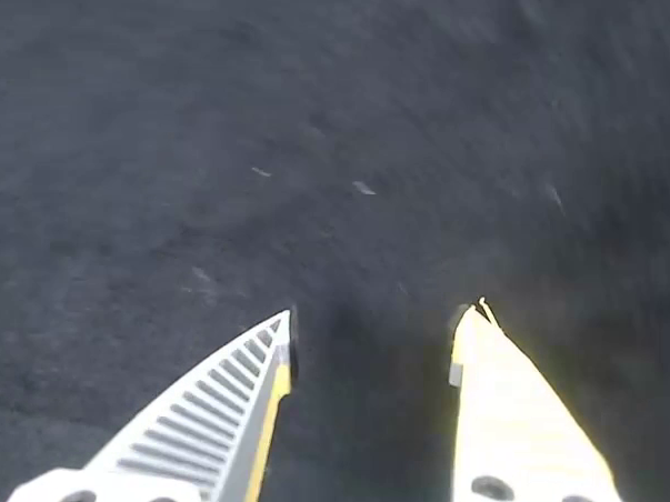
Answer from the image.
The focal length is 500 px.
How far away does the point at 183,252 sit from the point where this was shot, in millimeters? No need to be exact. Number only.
135

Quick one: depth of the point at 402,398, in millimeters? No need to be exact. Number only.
141

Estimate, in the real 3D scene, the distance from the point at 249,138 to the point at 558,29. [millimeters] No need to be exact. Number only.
83

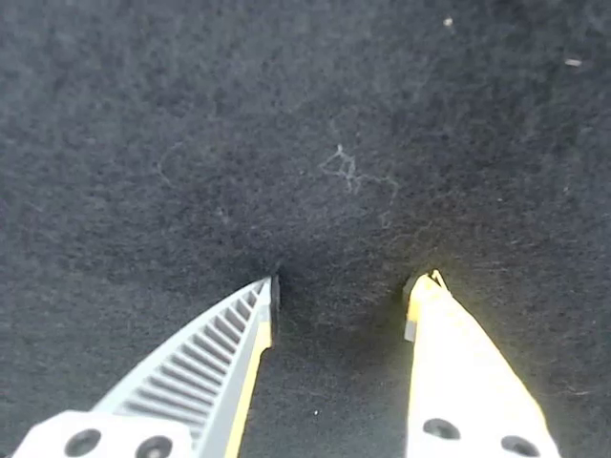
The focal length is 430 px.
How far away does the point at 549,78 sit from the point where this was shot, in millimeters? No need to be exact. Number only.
86

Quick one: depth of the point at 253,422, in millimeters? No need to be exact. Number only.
149

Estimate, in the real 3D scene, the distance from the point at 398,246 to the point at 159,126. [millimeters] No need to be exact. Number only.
62

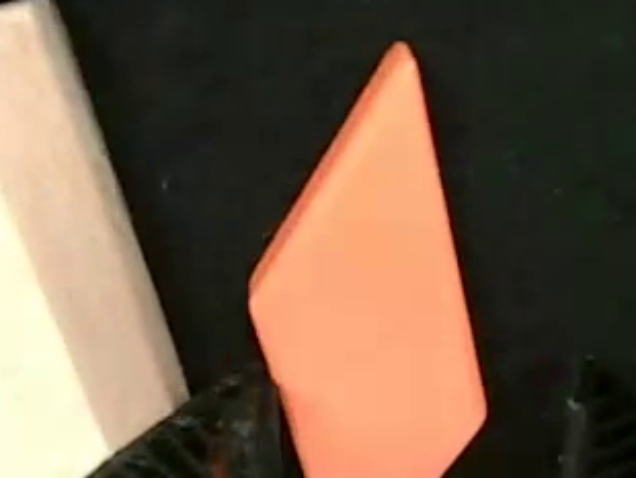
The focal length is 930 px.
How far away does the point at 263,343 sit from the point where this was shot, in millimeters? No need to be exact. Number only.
133

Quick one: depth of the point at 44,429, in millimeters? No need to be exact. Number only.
137

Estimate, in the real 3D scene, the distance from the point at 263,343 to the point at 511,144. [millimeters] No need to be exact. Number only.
45

